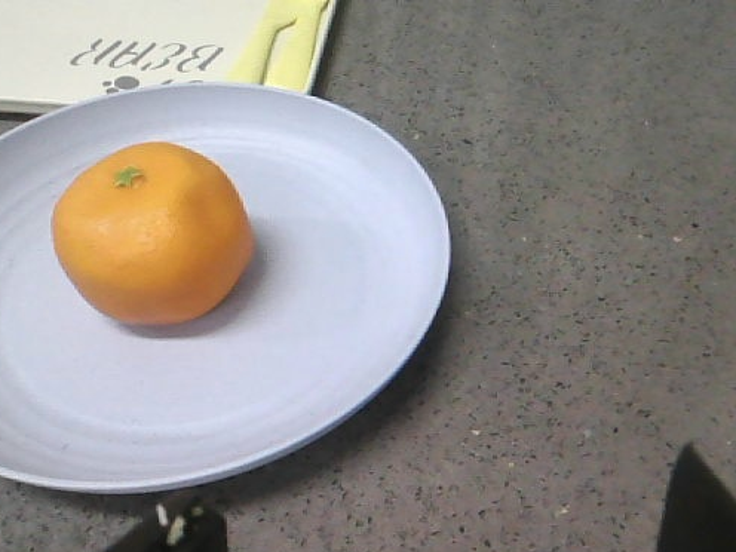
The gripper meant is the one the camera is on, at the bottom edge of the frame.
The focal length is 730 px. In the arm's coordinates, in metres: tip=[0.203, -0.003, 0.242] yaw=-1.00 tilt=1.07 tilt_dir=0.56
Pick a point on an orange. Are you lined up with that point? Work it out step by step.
Orange: at (153, 238)
Spot straight below the gripper: below the image
Error right in the image ≈ -0.099 m
Error up in the image ≈ 0.149 m
Image right, in the arm's axes = (cos(yaw), sin(yaw)) = (cos(-1.00), sin(-1.00)) = (0.540, -0.841)
Image up, in the arm's axes = (-sin(yaw), cos(yaw)) = (0.841, 0.540)
Move = error right × image right + error up × image up = -0.099 × (0.540, -0.841) + 0.149 × (0.841, 0.540) = (0.072, 0.164) m
Goal = tip + move = (0.203, -0.003) + (0.072, 0.164) = (0.275, 0.161) m
Distance to move = √(0.072² + 0.164²) = 0.179 m
Lined up (within 0.02 m)? 0.179 ≥ 0.02, so no
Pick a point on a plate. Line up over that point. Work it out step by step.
Plate: at (80, 401)
Spot straight below the gripper: below the image
Error right in the image ≈ -0.135 m
Error up in the image ≈ 0.117 m
Image right, in the arm's axes = (cos(yaw), sin(yaw)) = (cos(-1.00), sin(-1.00)) = (0.540, -0.841)
Image up, in the arm's axes = (-sin(yaw), cos(yaw)) = (0.841, 0.540)
Move = error right × image right + error up × image up = -0.135 × (0.540, -0.841) + 0.117 × (0.841, 0.540) = (0.025, 0.177) m
Goal = tip + move = (0.203, -0.003) + (0.025, 0.177) = (0.228, 0.174) m
Distance to move = √(0.025² + 0.177²) = 0.179 m
Already lined up (within 0.02 m)? 0.179 ≥ 0.02, so no
